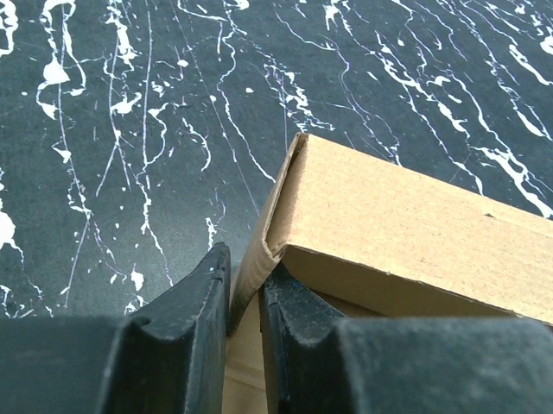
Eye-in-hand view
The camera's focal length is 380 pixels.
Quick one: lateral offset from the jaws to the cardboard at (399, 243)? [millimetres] It comes to 43mm right.
